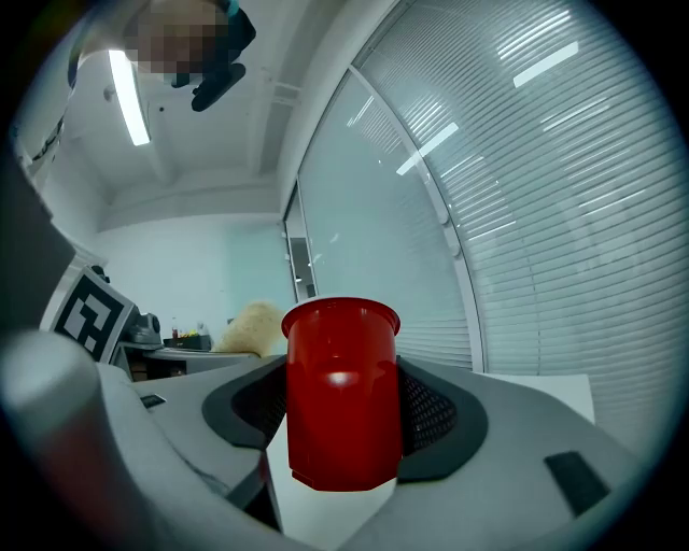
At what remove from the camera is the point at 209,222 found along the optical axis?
1.758 meters

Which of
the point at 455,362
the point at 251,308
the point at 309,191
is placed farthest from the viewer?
the point at 309,191

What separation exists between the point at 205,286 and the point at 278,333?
83.81 inches

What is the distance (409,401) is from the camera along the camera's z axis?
7.7 cm

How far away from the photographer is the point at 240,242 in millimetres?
1906

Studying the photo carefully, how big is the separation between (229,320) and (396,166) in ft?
6.948

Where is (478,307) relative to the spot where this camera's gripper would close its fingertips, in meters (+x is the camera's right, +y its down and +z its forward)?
(0.357, 0.036, 0.245)

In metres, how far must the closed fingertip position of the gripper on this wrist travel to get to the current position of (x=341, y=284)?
0.864

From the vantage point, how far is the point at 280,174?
2205 mm

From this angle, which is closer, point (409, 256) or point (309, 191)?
point (409, 256)

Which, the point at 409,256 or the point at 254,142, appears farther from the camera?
the point at 254,142

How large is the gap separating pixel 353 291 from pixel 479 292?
60.0cm

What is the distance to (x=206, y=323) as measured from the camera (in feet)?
4.874

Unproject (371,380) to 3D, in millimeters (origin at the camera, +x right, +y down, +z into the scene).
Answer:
(14, 55, 73)

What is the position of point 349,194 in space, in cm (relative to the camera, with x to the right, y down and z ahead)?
(2.1, -41.6, 80.3)

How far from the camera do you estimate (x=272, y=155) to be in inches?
87.94

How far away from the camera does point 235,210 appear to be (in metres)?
2.000

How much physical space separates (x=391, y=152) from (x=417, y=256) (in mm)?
423

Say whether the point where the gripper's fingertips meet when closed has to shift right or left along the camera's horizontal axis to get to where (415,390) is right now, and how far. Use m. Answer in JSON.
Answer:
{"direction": "right", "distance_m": 0.045}

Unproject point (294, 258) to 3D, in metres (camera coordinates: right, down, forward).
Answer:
(-0.713, -0.205, 2.213)

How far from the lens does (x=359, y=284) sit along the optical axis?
81.9 centimetres

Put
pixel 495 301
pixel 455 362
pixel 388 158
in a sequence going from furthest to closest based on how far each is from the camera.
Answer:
pixel 388 158 → pixel 455 362 → pixel 495 301

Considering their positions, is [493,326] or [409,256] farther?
[409,256]

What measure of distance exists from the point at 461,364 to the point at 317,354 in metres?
0.554

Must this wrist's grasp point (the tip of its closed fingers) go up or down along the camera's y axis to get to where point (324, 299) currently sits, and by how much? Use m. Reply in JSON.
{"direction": "up", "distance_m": 0.038}

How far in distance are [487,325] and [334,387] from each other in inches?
18.64

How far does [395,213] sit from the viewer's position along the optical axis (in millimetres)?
574
